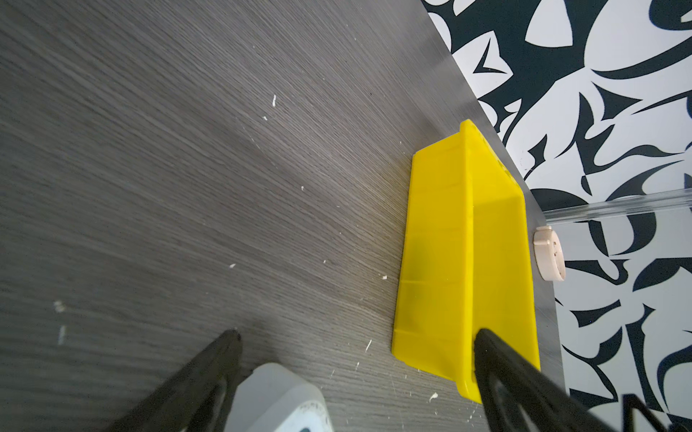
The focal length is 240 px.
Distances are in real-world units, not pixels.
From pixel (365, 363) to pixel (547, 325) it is 621 millimeters.
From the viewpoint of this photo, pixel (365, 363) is 204 millimeters away.
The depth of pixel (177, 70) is 149 millimeters.
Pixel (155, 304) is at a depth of 122 millimeters.
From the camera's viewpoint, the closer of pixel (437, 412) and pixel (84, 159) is pixel (84, 159).
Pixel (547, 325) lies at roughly 588 millimeters from the camera.
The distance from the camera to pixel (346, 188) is 226 millimeters.
